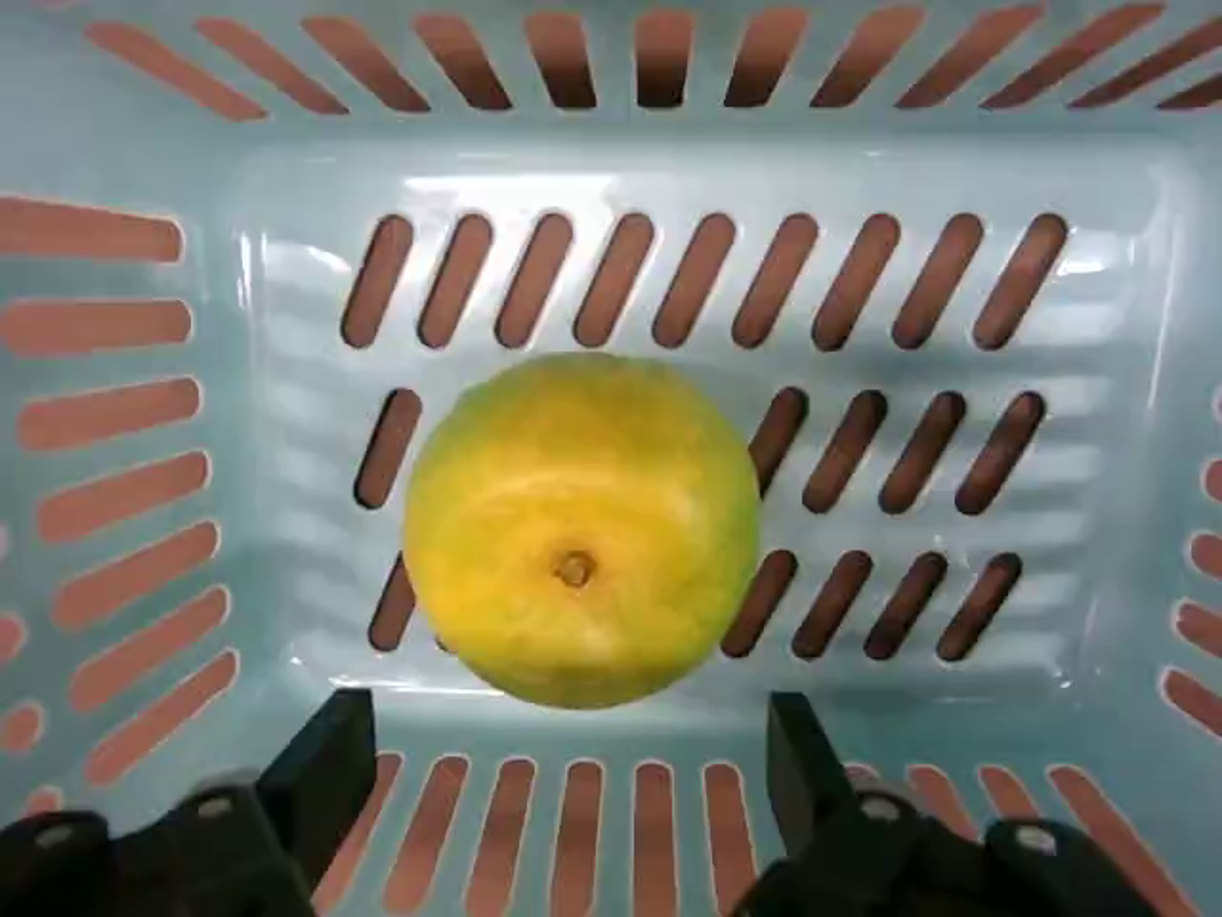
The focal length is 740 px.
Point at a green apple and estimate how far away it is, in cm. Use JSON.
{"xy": [583, 530], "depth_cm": 14.6}
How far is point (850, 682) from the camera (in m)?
0.227
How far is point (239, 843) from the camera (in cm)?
9.1
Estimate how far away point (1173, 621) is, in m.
0.196
